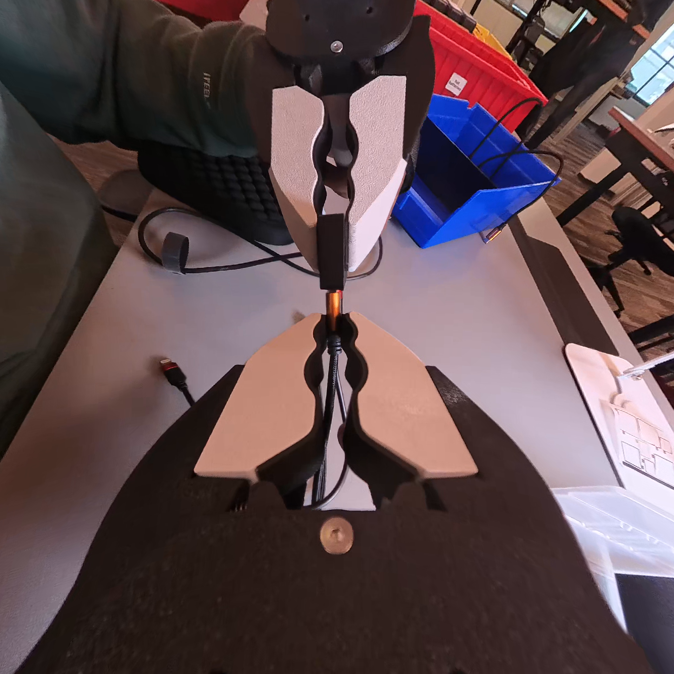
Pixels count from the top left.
which one is more distant the surface at (x=658, y=206) or the surface at (x=14, y=648)
The surface at (x=658, y=206) is further.
Estimate how far the surface at (x=82, y=369) lies from the surface at (x=14, y=648) in the physical scene.
Roughly 13.5 centimeters.
Where along the depth axis is the surface at (x=206, y=340), counting from the camera?
Approximately 22.9 centimeters.
How far away does the surface at (x=82, y=369) sit from the point where this was shot?
I'd estimate 18.8 centimeters.
Work out how far the surface at (x=553, y=289) is from the camera's viewpoint.
The surface at (x=553, y=289) sits about 49.3 centimeters away.
Where along the depth axis is the surface at (x=645, y=20), counting from the camera?
It's roughly 213.9 centimeters from the lens.
Give me the depth of the surface at (x=189, y=650).
That's 3.8 centimeters.
